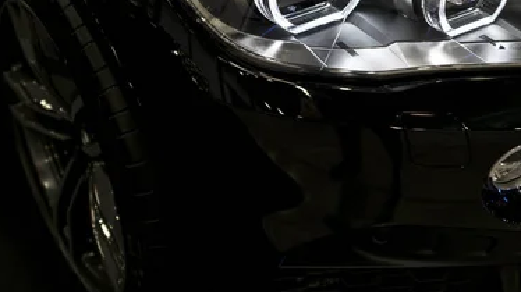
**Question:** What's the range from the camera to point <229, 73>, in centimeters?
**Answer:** 173 centimeters.

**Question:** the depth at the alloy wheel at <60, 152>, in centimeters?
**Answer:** 242 centimeters.

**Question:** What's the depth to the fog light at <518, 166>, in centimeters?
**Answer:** 184 centimeters.

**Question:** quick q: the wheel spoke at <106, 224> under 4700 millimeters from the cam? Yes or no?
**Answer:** Yes.

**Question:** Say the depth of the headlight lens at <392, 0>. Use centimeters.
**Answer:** 181 centimeters.

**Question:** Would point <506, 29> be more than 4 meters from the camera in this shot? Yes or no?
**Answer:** No.

